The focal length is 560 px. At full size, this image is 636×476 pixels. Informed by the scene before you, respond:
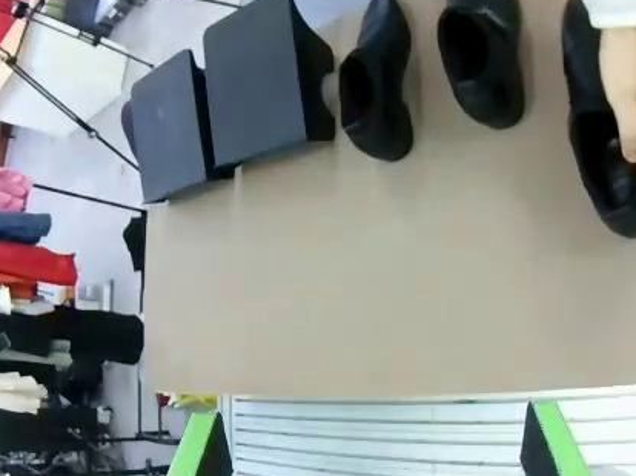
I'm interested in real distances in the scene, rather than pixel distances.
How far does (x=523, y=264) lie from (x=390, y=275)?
16.7 centimetres

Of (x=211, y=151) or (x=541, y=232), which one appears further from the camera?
(x=211, y=151)

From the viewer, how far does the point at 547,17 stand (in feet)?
1.831

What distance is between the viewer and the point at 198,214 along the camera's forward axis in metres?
0.918

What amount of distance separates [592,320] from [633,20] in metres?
0.289

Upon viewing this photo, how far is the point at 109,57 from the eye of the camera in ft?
10.942

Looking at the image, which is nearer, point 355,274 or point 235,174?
point 355,274

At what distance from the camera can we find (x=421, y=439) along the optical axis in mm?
757

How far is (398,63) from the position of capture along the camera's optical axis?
0.638 m

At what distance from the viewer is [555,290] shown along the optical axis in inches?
20.83

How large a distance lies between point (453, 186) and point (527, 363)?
0.215 m

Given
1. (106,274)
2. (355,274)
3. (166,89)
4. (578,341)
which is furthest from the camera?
(106,274)

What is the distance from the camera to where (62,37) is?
311.2cm

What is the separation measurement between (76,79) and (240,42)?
3012 millimetres

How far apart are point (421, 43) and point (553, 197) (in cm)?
26.5

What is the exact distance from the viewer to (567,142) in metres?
0.536

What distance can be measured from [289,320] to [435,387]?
0.239 meters

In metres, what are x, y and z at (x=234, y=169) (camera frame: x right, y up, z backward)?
(-0.133, 0.108, -0.868)

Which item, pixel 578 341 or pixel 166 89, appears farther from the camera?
pixel 166 89

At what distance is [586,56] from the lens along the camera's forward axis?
1.554 feet

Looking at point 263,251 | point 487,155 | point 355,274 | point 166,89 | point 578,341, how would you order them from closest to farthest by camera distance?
point 578,341 < point 487,155 < point 355,274 < point 263,251 < point 166,89

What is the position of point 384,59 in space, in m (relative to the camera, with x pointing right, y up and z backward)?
(0.074, 0.205, -0.611)

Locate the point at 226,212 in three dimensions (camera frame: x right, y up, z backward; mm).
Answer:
(-144, 40, -870)
